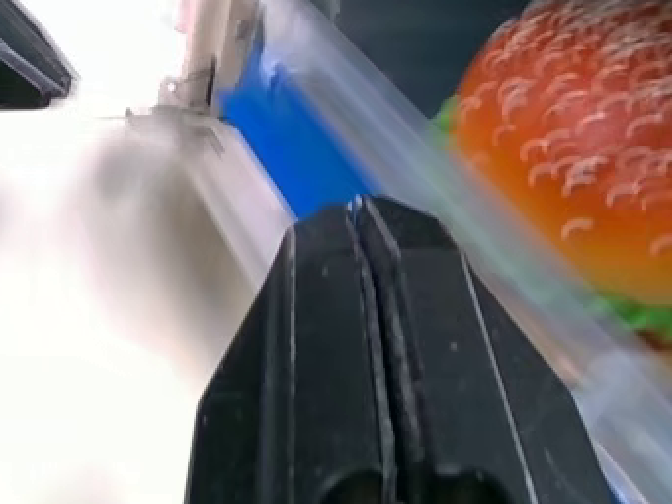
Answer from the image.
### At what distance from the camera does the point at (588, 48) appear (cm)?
Its depth is about 18.3 cm.

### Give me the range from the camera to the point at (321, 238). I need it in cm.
Approximately 7.9 cm.

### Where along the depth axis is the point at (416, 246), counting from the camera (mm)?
It's 77 mm away.

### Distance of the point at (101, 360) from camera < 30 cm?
Yes

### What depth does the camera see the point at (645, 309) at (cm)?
17.3 cm.

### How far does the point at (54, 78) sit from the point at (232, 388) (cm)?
roughly 17.1 cm

